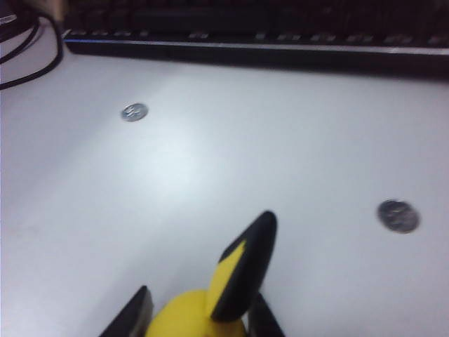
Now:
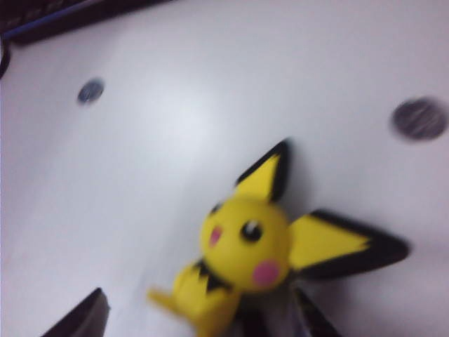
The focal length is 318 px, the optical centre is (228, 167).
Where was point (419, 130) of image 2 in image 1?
[396, 223]
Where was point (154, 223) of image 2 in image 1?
[168, 236]
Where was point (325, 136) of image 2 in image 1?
[325, 207]
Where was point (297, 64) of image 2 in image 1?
[314, 147]
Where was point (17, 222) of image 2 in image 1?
[33, 201]
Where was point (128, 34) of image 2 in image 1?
[178, 78]
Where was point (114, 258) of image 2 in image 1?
[124, 256]
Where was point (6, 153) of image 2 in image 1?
[37, 138]
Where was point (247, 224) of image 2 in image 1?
moved
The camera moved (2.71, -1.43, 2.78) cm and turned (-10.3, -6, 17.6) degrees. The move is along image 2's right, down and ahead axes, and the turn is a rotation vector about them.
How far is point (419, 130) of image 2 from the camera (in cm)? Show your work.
In image 1: (396, 223)
Lens distortion: small
With the camera's turn undone = (396, 223) rotated by (10.3, 6, -17.6) degrees = (442, 106)
Shift in y = 106 − 130 = -24 px
Pixels from centre = 106 − 167 = -61 px
Depth = (focal length × move down − pixels from centre × move ahead) / shift = (318 × (-1.43) − (-61) × 2.78) / (-24) = (-454.74 − (-169.58)) / (-24) = -285.16 / (-24) = 11.9 cm
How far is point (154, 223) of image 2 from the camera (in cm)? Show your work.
In image 1: (168, 236)
Lens distortion: small
With the camera's turn undone = (168, 236) rotated by (10.3, 6, -17.6) degrees = (217, 187)
Shift in x = 217 − 154 = 63 px
Pixels from centre = 217 − 228 = -11 px
Depth = (focal length × move right − pixels from centre × move ahead) / shift = (318 × 2.71 − (-11) × 2.78) / 63 = (861.78 − (-30.58)) / 63 = 892.36 / 63 = 14.2 cm
